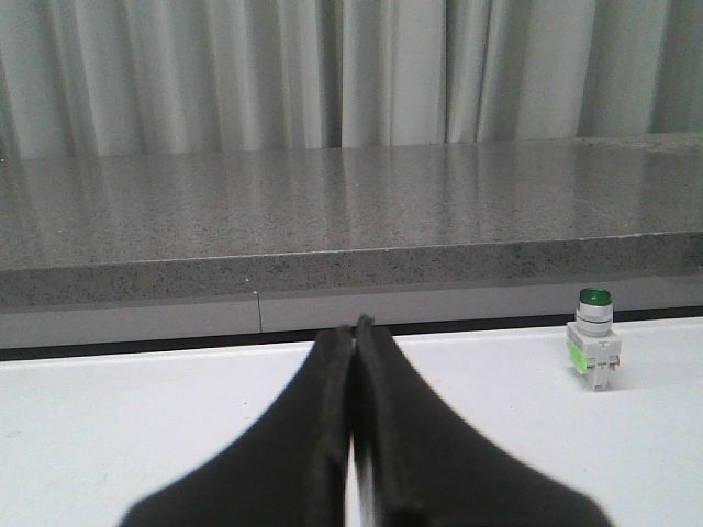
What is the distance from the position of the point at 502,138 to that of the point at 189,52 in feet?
2.248

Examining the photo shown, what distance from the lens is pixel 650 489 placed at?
34.8 centimetres

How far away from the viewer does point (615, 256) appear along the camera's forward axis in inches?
20.82

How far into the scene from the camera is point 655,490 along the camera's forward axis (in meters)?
0.347

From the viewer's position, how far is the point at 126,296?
0.515m

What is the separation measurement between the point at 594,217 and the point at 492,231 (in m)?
0.121

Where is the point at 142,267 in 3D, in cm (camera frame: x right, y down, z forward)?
(-19.6, 2.6, 50.4)

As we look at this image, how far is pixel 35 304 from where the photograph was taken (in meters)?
0.512

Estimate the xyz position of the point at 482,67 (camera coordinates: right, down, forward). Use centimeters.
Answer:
(26.7, -35.1, 110.8)

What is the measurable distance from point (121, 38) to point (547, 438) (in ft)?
3.470

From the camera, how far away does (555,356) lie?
0.503 m

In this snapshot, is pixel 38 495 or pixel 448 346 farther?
pixel 448 346

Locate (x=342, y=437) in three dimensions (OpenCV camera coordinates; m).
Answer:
(-0.002, 0.031, 0.086)

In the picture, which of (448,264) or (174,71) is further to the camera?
(174,71)

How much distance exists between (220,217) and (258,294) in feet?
0.516

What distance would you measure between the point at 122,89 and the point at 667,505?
3.660 ft

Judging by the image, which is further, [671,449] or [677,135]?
[677,135]

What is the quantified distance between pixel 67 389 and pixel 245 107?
749mm

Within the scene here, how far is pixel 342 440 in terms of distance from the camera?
0.085m

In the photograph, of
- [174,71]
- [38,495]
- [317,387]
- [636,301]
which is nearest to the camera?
[317,387]

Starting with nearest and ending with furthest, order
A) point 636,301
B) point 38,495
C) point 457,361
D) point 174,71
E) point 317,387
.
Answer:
point 317,387, point 38,495, point 457,361, point 636,301, point 174,71

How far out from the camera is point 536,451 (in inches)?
15.15

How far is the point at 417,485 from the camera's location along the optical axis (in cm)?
6.2
